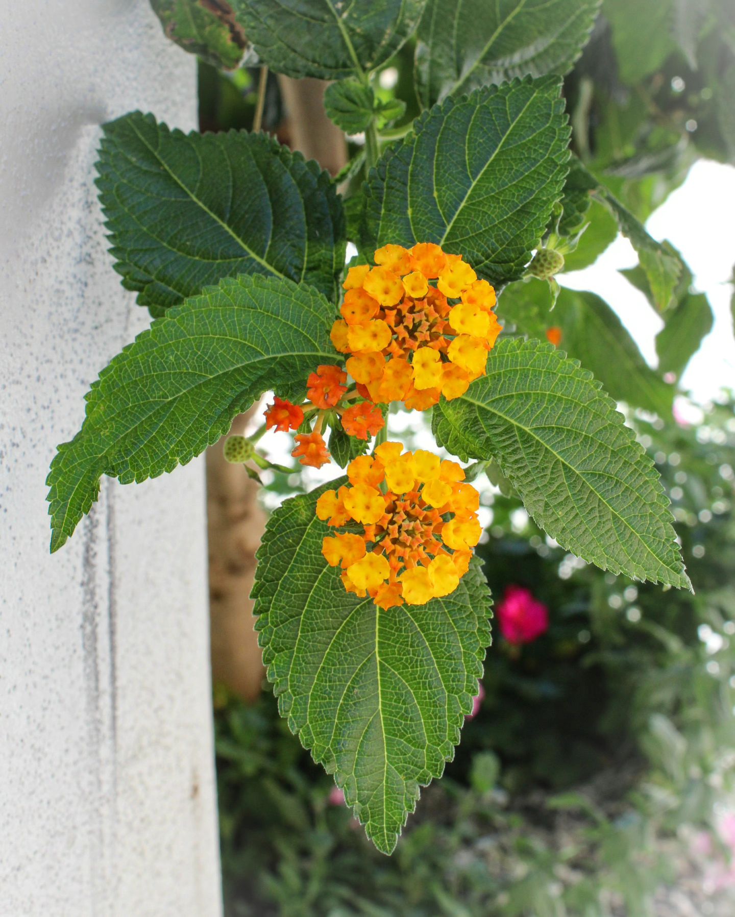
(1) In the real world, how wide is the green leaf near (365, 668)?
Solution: Looks like 4.8 centimetres.
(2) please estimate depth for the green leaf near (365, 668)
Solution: Roughly 24.2 centimetres.
